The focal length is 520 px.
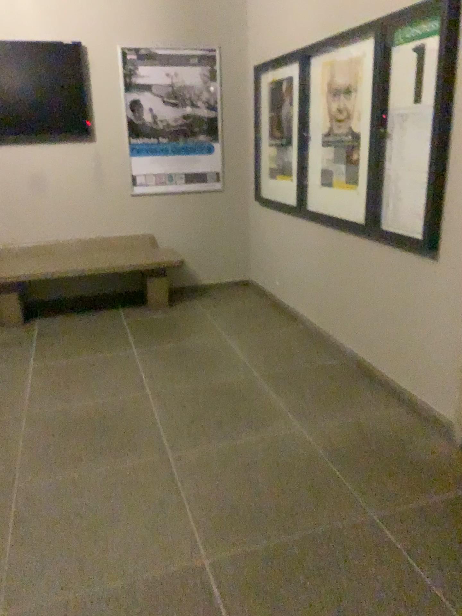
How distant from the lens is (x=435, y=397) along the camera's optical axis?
8.63 feet

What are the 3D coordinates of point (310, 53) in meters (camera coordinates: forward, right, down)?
(3.47, 0.54, -1.67)

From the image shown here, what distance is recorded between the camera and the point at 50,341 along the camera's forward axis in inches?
152

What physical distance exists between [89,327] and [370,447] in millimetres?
2495

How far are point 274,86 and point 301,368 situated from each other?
2.28 metres

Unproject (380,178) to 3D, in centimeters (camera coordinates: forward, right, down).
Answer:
(288, 84, -69)

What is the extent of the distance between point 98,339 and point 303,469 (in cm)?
209

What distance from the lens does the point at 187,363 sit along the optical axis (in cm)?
343

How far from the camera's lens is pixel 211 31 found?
455cm

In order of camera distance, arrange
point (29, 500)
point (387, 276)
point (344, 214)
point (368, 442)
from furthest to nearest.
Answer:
point (344, 214)
point (387, 276)
point (368, 442)
point (29, 500)

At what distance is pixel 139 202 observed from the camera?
15.5 feet

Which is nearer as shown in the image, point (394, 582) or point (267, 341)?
point (394, 582)

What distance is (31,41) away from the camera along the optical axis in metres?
4.11

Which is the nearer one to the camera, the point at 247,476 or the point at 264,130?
the point at 247,476

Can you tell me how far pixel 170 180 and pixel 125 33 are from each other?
125 cm

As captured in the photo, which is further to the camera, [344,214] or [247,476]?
[344,214]

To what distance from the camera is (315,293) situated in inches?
151

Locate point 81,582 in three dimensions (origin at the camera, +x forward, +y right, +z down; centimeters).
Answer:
(176, -51, 96)

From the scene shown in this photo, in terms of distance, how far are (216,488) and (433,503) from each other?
888 millimetres

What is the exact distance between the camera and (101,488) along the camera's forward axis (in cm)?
223

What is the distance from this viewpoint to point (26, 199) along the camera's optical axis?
4.43 meters

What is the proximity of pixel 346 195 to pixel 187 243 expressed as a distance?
6.62ft

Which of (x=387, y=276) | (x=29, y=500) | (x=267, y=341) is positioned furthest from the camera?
(x=267, y=341)
